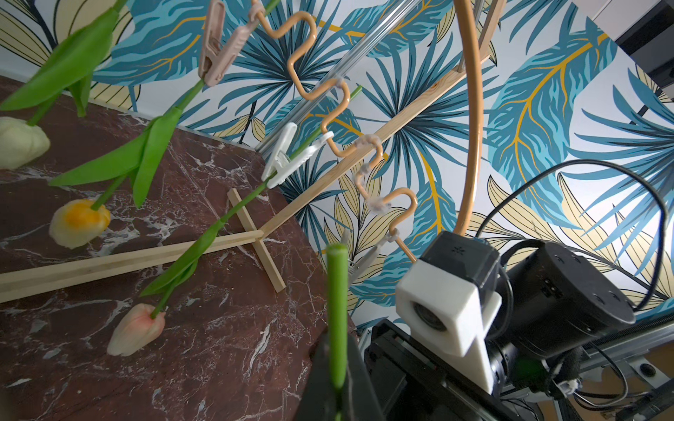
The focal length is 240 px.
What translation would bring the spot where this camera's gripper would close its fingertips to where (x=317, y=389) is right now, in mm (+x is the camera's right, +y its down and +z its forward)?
(-5, -4, -30)

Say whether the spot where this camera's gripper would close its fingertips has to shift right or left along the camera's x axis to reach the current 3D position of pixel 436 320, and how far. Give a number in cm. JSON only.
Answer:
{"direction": "right", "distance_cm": 4.9}

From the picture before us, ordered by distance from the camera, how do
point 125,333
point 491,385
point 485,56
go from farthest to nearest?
point 485,56
point 125,333
point 491,385

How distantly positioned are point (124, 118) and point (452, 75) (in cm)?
64.8

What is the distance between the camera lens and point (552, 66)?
605 mm

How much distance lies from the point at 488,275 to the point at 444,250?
0.069 feet

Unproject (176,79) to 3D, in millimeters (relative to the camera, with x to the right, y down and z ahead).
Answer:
(-366, -280, 540)

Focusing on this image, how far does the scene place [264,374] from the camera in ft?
1.413

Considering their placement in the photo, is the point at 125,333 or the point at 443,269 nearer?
the point at 443,269

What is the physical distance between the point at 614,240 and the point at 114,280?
3.359ft

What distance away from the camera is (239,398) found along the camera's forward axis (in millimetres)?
374

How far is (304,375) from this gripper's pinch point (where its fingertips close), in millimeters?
497

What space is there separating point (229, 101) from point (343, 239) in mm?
533

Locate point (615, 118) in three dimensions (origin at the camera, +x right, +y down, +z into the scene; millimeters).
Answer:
(669, -206, 564)

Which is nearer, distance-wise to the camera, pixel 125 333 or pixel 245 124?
pixel 125 333

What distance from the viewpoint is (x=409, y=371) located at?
0.145 m

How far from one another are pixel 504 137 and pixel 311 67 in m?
0.601

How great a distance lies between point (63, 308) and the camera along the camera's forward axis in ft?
0.900

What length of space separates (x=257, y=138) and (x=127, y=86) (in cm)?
41.6

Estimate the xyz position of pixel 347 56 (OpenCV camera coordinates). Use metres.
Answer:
(0.038, -0.478, 0.786)

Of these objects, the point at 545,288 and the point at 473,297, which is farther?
the point at 545,288

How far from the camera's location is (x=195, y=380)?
0.340m

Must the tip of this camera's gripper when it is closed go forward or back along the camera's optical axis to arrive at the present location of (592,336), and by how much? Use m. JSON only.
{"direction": "forward", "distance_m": 0.049}

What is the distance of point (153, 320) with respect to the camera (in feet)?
0.966

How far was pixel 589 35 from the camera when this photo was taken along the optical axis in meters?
0.576

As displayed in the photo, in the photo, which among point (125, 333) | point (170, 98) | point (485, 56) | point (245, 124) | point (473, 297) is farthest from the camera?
point (245, 124)

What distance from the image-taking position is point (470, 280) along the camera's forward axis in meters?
0.105
